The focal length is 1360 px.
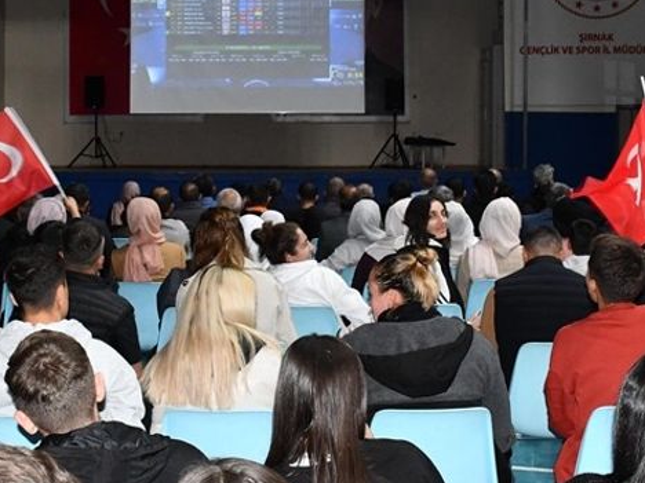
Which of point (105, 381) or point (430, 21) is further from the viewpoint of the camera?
point (430, 21)

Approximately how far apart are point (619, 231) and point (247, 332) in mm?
2949

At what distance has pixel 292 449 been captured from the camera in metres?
2.71

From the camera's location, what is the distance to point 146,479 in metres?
2.71

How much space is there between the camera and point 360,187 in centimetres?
920

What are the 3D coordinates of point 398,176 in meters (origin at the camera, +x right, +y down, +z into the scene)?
(0.93, -0.79, 16.58)

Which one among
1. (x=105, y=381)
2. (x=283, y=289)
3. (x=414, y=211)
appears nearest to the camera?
(x=105, y=381)

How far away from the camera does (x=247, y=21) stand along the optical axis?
17584 mm

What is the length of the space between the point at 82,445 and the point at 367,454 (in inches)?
22.3

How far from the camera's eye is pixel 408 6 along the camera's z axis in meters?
19.4

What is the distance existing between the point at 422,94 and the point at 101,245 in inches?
575

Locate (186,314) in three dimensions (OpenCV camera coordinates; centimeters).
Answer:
(-39, 21, 390)

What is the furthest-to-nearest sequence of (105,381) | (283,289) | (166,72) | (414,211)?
(166,72), (414,211), (283,289), (105,381)

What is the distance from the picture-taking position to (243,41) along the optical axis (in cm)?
1760

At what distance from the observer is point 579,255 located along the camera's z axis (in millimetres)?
6449

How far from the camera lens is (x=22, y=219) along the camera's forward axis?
8.95m

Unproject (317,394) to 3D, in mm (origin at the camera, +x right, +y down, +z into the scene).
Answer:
(-9, 295, 2671)

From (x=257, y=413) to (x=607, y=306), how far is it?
1.25 m

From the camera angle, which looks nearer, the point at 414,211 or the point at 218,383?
the point at 218,383

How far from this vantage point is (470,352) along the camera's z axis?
402cm

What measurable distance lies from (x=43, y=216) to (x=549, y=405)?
467 cm

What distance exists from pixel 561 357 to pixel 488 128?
1537cm
